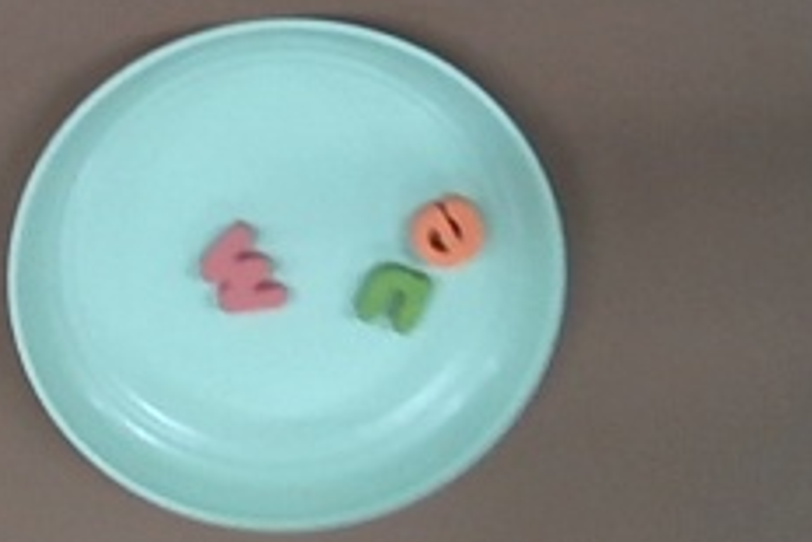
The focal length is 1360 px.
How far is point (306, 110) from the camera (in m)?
0.48
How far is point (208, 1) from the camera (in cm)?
47.9
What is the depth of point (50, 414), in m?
0.50
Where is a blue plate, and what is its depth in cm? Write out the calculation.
Position in the image: (299, 414)
Endpoints: (12, 274), (565, 274)
Size in pixels = 565 − 12 = 553 px
Real size ≈ 19.7 cm
Depth = focal length × real size ÷ size in pixels = 1360 × 19.7 ÷ 553 = 48.4 cm
